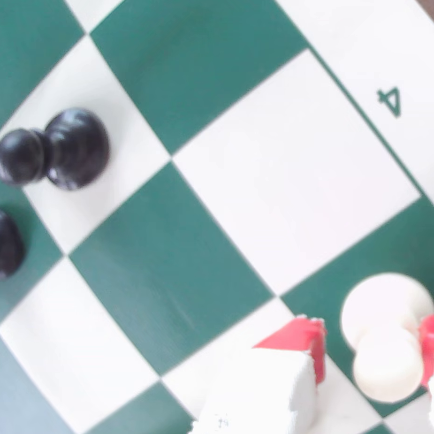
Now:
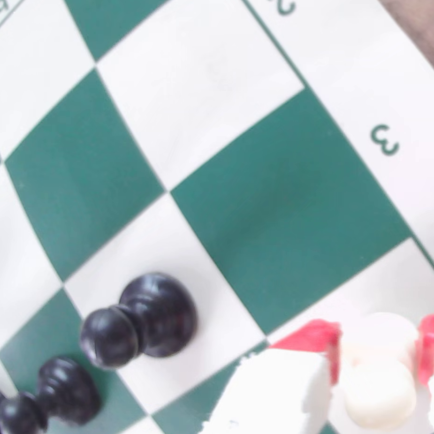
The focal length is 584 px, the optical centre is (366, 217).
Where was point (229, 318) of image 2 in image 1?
[138, 142]
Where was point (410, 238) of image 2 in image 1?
[308, 48]
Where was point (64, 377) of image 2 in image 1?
out of view
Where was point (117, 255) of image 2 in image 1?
[42, 100]
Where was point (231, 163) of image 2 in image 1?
out of view
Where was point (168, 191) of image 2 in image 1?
[88, 33]
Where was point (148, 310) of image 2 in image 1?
[63, 140]
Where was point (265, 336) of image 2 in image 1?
[171, 158]
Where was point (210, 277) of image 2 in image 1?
[122, 105]
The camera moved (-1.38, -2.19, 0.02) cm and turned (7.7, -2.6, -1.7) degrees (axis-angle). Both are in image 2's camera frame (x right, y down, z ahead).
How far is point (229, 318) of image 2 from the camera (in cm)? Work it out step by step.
In image 1: (138, 142)
Lens distortion: too large to triangulate
Estimated depth ≈ 11.3 cm
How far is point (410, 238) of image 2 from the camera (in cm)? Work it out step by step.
In image 1: (308, 48)
Lens distortion: too large to triangulate
Estimated depth ≈ 11.0 cm
